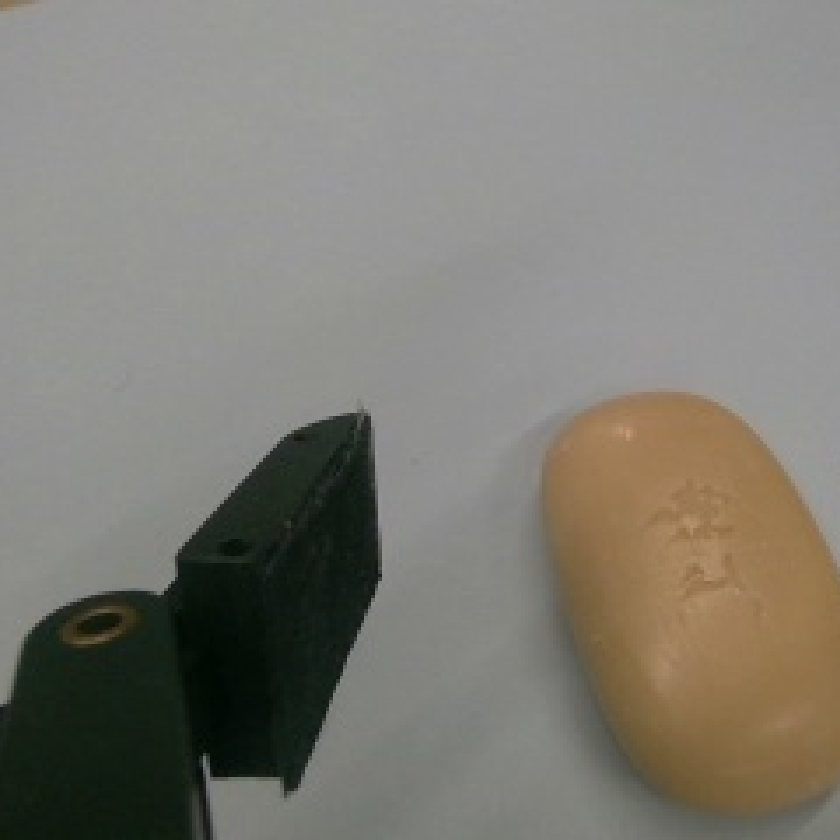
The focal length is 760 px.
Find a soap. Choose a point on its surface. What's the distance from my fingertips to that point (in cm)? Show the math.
Where the fingertips would meet: pixel (597, 470), depth ~ 11.4 cm
Soap: pixel (701, 593), depth ~ 14.8 cm
Forward = object depth - fingertip depth = 14.8 - 11.4 = 3.4 cm
Right of the fingertips ~ 2.3 cm
Down from the fingertips ~ 2.6 cm
Straight-line distance = sqrt(forward**2 + right**2 + down**2) = sqrt(3.4**2 + 2.3**2 + 2.6**2) = 4.9 cm
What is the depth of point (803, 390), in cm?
20.6
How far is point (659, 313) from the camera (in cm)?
22.0
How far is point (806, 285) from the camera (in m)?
0.227
